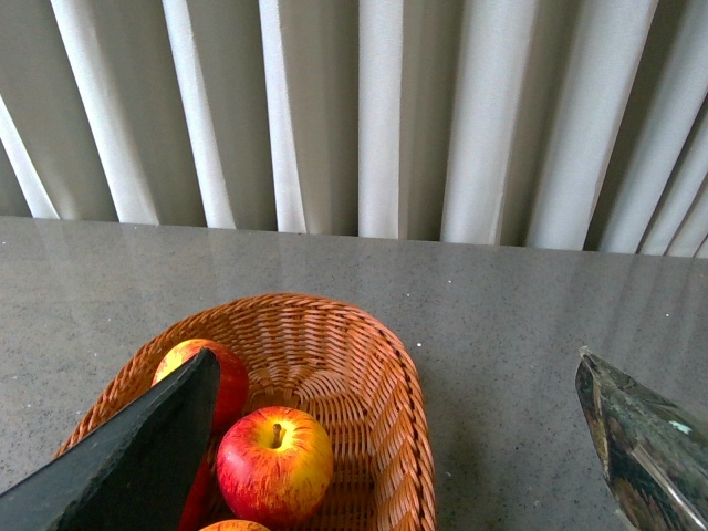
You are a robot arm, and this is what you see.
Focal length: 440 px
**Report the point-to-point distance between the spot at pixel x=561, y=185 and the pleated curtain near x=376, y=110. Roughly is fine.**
11 in

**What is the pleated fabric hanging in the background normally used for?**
Covering a window or screening off an area

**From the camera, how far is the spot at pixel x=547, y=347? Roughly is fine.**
19 in

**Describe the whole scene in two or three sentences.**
A woven brown basket holding red and yellow fruit sits on a speckled grey surface. Behind it hangs a pale curtain with vertical folds. A dark gripper finger reaches in from the lower left, and another dark, shiny piece shows at the lower right.

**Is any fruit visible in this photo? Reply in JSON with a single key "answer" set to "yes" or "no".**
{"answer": "yes"}

